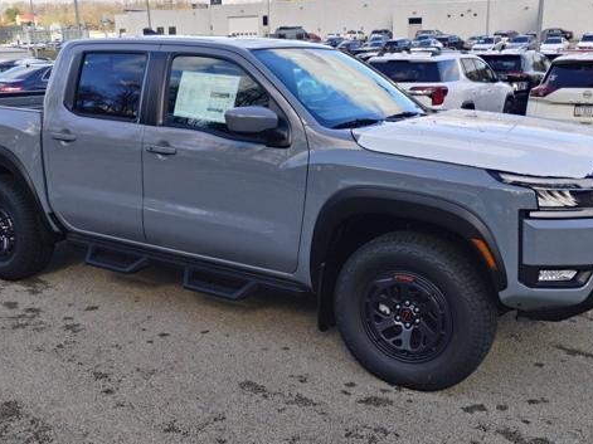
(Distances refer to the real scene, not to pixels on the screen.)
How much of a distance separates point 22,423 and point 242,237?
1.54 meters

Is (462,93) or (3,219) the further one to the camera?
(462,93)

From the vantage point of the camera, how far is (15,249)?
5.23 metres

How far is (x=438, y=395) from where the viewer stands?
3.68 meters

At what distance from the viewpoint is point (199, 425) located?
3375 mm

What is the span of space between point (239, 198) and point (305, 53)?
1.19 m

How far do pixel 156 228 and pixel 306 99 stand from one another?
1.32m

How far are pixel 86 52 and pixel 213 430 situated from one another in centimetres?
288

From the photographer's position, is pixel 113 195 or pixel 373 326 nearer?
pixel 373 326

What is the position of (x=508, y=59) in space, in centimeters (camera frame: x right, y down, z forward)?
(466, -359, 1484)

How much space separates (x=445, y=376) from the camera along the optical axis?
3.60 m

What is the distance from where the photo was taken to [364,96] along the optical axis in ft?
14.3

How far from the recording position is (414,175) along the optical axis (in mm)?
3409

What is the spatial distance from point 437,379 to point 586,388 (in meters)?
0.84

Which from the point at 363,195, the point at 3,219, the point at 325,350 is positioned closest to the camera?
the point at 363,195

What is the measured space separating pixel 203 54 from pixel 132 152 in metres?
0.80

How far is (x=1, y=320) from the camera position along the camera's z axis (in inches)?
184

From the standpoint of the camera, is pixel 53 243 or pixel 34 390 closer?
pixel 34 390

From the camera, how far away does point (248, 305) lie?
4.92 meters

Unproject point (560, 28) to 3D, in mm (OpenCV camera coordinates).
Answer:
(27327, -20066, 69593)

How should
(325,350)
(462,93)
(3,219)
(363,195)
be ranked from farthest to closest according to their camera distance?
(462,93)
(3,219)
(325,350)
(363,195)

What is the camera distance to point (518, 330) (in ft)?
14.7

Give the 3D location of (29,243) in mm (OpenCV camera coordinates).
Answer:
(-2066, 166, 5159)
